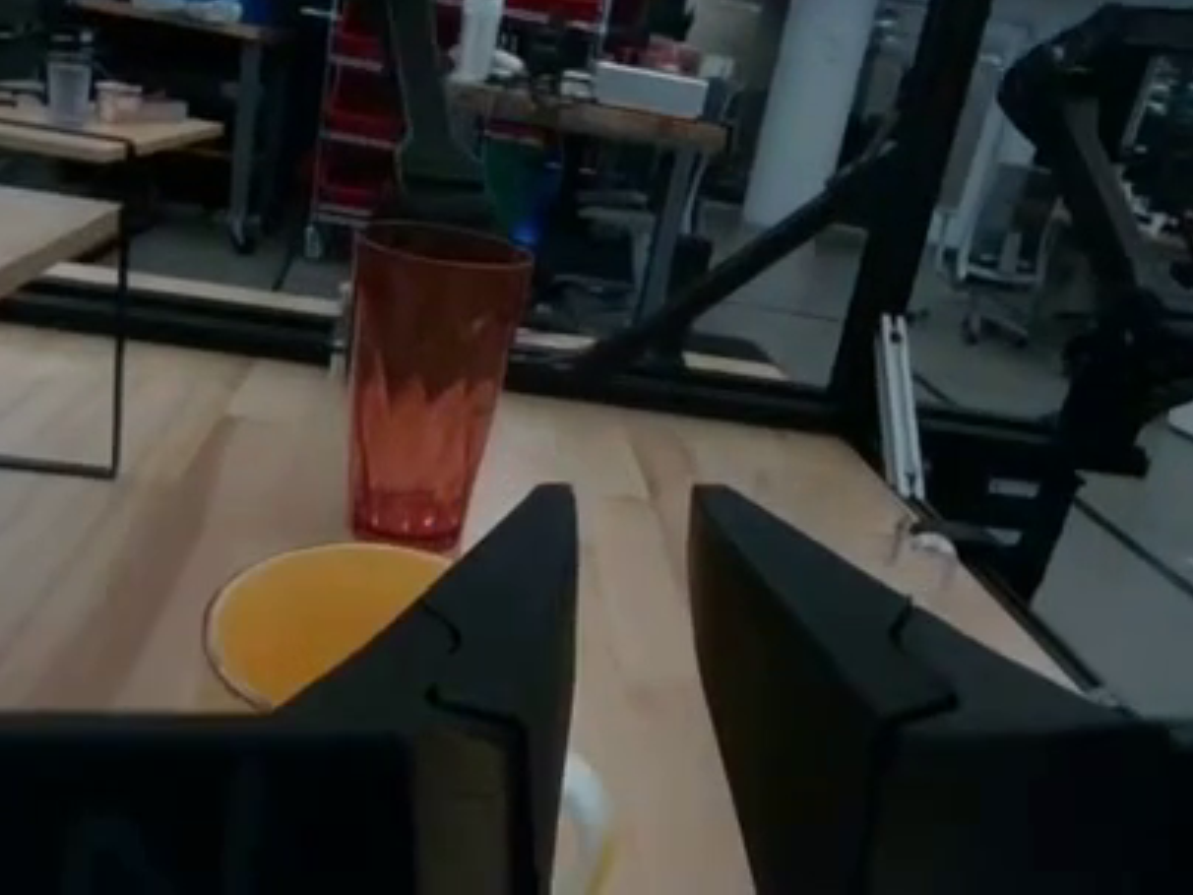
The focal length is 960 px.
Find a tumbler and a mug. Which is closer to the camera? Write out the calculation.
Tumbler: at (432, 394), depth: about 47.9 cm
Mug: at (338, 627), depth: about 28.8 cm
Depths: 28.8 < 47.9
Closer to the camera: mug
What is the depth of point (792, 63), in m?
4.68
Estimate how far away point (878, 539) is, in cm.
63.5
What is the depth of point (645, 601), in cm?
50.9
